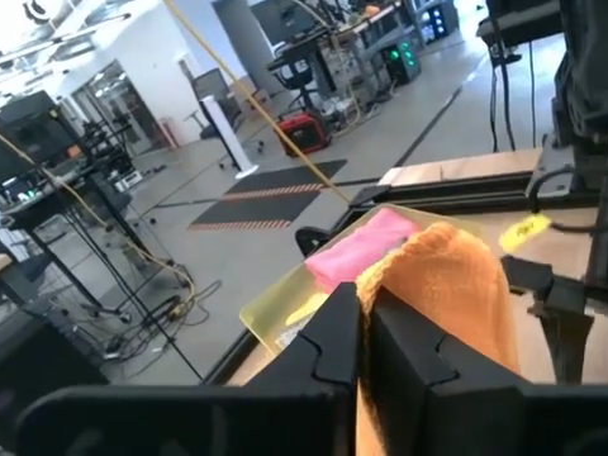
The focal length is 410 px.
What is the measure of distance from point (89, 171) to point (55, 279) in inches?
37.40

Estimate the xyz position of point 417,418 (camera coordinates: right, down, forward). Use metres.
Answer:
(0.018, 0.031, 0.064)

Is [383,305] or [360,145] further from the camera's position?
[360,145]

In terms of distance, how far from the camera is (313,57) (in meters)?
4.30

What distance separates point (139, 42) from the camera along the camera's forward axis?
16.462 feet

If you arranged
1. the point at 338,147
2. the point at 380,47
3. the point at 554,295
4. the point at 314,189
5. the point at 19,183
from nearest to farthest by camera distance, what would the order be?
the point at 554,295, the point at 19,183, the point at 314,189, the point at 338,147, the point at 380,47

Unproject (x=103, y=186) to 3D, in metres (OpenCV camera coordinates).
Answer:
(-1.458, -0.300, 3.047)

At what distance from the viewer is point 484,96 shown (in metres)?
3.40

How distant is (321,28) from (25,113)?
9.288 feet

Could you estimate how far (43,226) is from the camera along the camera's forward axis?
271.0 centimetres

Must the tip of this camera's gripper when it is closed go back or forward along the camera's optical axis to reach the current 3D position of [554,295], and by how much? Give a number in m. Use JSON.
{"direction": "forward", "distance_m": 0.158}

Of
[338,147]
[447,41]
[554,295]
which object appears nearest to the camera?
[554,295]

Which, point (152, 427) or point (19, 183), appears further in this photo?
point (19, 183)

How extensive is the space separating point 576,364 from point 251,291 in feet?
7.49

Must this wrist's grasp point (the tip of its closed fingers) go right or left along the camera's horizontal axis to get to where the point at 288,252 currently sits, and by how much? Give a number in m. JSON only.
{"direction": "left", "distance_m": 0.115}

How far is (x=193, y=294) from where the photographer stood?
8.976 feet

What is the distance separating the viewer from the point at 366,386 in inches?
3.70

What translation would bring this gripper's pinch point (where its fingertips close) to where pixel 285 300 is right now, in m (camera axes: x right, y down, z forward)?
(-0.038, 0.071, 0.404)

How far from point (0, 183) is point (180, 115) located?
323.0 cm

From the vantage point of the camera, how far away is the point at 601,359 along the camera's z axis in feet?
1.04

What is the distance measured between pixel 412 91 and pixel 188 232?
9.076ft

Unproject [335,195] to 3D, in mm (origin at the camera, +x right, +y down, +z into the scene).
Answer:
(239, -245, 3118)

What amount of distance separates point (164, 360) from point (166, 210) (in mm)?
2667

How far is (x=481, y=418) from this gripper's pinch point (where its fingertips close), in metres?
0.07

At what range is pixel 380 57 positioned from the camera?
4.53 m

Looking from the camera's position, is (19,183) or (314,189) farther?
(314,189)

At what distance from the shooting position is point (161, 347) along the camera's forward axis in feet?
7.83
